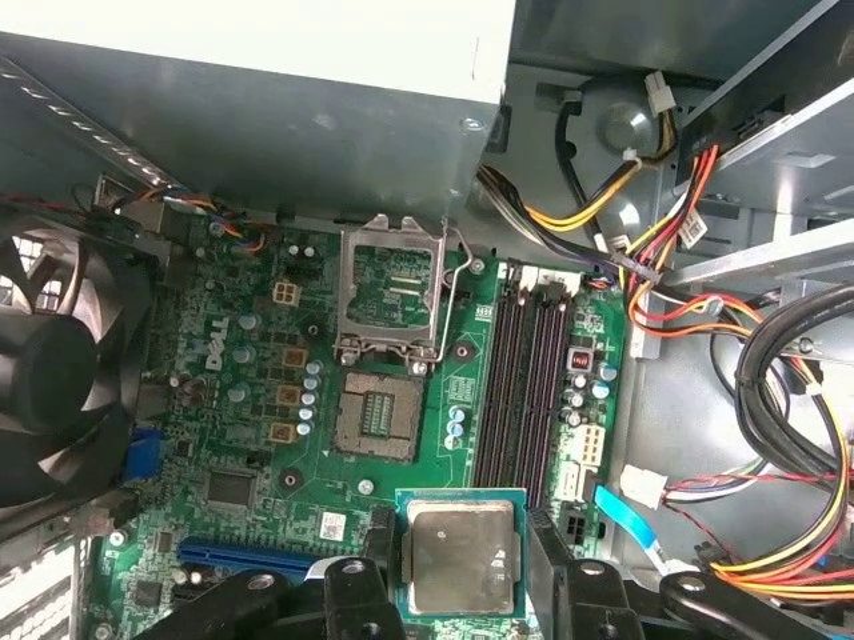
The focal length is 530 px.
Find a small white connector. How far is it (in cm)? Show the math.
Position in the image: (659, 94)
Edges: (652, 73), (665, 111)
Size in pixels = sqrt((665 - 652)^2 + (111 - 73)^2) = 40 px
Physical size ≈ 2.1 cm
Depth = focal length * physical size / size in pixels = 530 * 2.1 / 40 = 27.8 cm
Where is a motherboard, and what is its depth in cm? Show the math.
Position in the image: (342, 370)
Edges: (144, 429), (609, 432)
Size in pixels = sqrt((609 - 144)^2 + (432 - 429)^2) = 465 px
Physical size ≈ 22.4 cm
Depth = focal length * physical size / size in pixels = 530 * 22.4 / 465 = 25.5 cm
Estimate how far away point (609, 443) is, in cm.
26.6
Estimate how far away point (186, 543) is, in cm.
24.9
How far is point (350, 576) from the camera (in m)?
0.103
